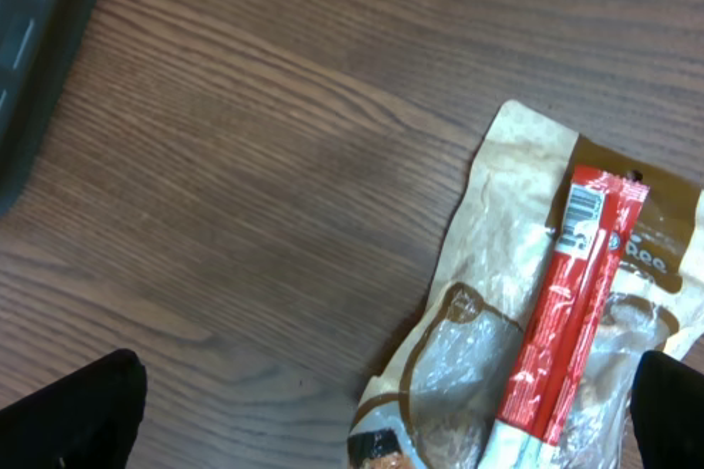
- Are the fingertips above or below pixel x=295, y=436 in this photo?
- above
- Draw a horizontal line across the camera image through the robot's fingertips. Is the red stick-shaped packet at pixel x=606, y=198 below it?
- no
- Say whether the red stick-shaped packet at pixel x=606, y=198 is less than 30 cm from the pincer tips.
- yes
